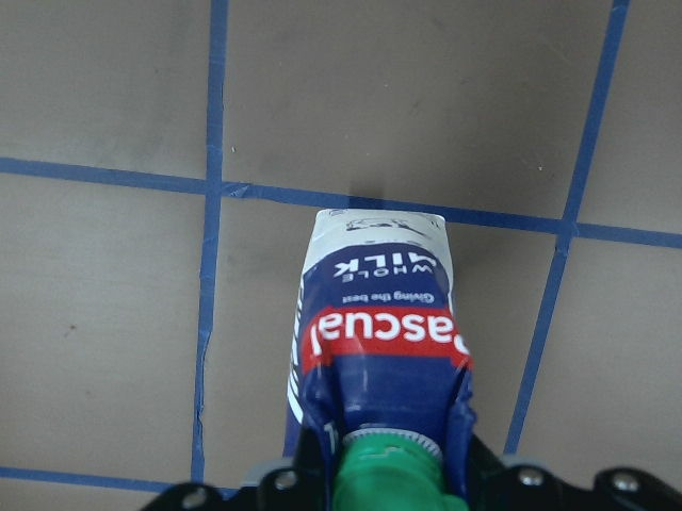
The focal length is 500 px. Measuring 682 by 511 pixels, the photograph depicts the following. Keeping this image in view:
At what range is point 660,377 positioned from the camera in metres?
0.37

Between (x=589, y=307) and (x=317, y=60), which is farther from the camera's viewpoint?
(x=589, y=307)

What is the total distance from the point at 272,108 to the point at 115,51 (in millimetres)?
99

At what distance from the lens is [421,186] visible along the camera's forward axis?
325 mm

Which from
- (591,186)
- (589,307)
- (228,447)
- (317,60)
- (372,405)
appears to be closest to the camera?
(372,405)

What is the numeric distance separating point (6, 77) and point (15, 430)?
0.26 metres

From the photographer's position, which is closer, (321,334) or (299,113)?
(321,334)

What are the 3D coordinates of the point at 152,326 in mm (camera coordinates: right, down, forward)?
(-134, 50, 350)

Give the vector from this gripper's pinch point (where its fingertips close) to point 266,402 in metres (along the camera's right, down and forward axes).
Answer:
(-0.068, 0.052, 0.208)

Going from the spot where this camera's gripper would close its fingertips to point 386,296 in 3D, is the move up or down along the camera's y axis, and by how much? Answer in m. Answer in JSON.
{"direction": "up", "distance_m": 0.044}

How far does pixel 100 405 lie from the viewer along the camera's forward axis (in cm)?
36.6

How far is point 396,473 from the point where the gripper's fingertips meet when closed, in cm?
3.8

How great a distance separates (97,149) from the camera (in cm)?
31.5

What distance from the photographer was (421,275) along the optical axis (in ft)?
0.58

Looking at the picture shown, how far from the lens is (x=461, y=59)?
303mm

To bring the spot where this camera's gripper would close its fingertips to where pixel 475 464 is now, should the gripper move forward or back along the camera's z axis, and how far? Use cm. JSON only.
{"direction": "back", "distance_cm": 3.5}

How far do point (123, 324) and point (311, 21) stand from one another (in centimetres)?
23.8

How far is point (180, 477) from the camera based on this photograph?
0.39 meters

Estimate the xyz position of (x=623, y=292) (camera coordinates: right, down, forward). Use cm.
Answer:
(19.7, 2.6, 34.8)

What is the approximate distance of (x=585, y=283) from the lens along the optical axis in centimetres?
34.6

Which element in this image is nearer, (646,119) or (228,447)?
(646,119)

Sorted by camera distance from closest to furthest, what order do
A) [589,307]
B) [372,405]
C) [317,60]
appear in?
[372,405] → [317,60] → [589,307]

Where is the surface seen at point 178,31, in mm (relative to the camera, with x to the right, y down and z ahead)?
(-99, -135, 297)

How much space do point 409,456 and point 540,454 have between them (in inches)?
12.11

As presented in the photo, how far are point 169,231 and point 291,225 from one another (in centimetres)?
8.1

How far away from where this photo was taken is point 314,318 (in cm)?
16.9

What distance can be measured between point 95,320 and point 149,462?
121 mm
